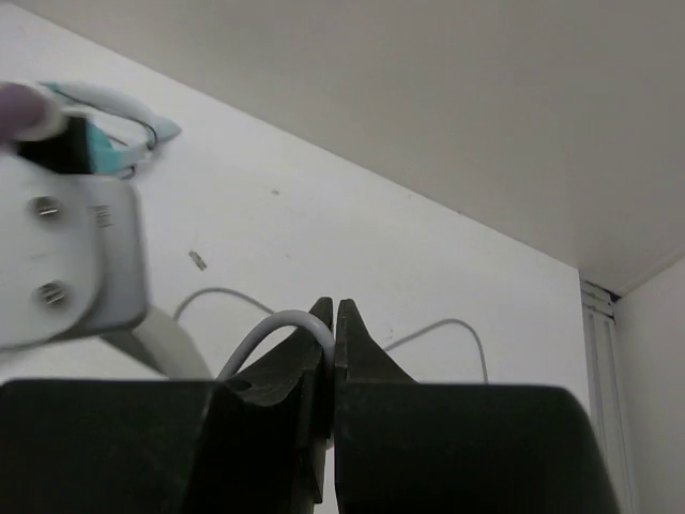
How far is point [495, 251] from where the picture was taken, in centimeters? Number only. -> 69.8
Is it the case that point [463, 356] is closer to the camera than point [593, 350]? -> yes
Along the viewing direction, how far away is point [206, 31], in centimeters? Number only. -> 63.9
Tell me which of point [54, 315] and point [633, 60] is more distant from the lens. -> point [633, 60]
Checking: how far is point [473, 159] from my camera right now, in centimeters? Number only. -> 65.2
